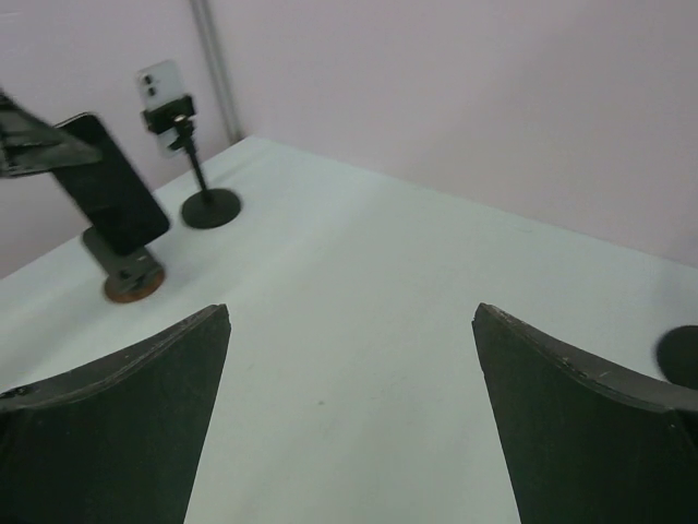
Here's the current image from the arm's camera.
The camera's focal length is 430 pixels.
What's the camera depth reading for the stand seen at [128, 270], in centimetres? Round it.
60 cm.

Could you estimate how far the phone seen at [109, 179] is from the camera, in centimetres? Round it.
Somewhere near 45 cm.

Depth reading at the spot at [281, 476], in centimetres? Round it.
Approximately 42 cm.

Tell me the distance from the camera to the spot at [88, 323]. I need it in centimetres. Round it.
Its depth is about 60 cm.

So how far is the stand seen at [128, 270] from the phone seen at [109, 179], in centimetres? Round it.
Close to 19 cm.

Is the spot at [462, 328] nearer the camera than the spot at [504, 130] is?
Yep

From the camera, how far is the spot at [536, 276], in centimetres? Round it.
Its depth is about 59 cm.

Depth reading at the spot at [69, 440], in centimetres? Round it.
7 cm from the camera.

